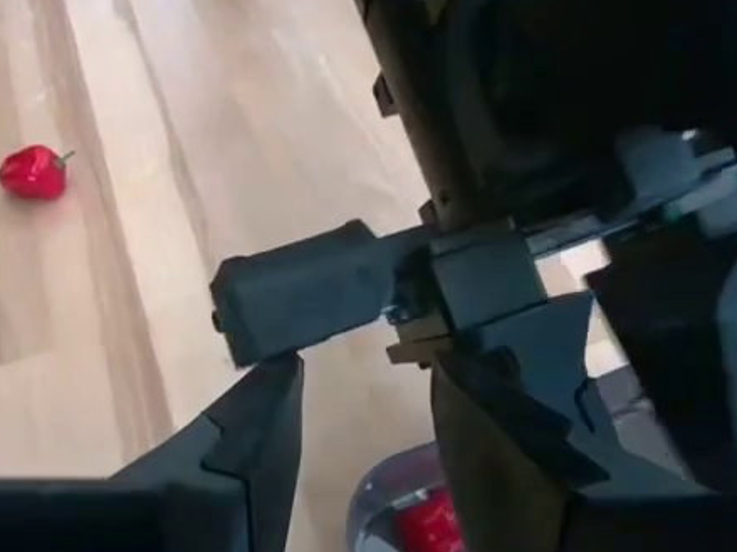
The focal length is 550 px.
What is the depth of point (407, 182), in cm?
34.5
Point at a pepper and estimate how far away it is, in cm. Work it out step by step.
Pixel: (34, 168)
Opposite edges: (28, 197), (39, 144)
Span in pixels = √((39 - 28)² + (197 - 144)²) = 54 px
True span ≈ 3.1 cm
Distance = focal length · true span / span in pixels = 550 · 3.1 / 54 = 31.6 cm
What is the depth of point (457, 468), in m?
0.091
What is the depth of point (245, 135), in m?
0.359
